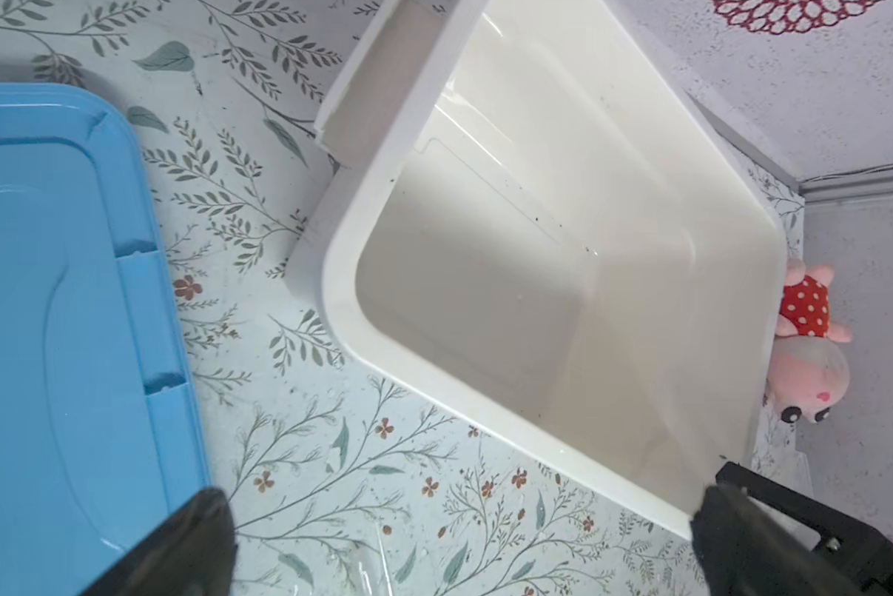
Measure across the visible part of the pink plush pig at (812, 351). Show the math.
True span ≈ 20.0 cm
Opposite edges: (800, 418), (829, 266)
Span in pixels = √((829 - 800)² + (418 - 266)²) = 155 px
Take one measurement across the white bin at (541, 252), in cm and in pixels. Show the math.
True span ≈ 23.1 cm
Opposite edges: (458, 415), (652, 64)
Span in pixels = √((652 - 458)² + (415 - 64)²) = 401 px
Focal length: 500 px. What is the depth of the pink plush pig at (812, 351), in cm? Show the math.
Distance from the camera = focal length · true span / span in pixels = 500 · 20.0 / 155 = 64.5 cm
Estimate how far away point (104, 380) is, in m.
0.28
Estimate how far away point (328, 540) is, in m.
0.35
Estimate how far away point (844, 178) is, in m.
0.83
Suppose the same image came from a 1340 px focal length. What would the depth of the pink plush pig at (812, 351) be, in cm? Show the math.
Distance from the camera = focal length · true span / span in pixels = 1340 · 20.0 / 155 = 172.9 cm
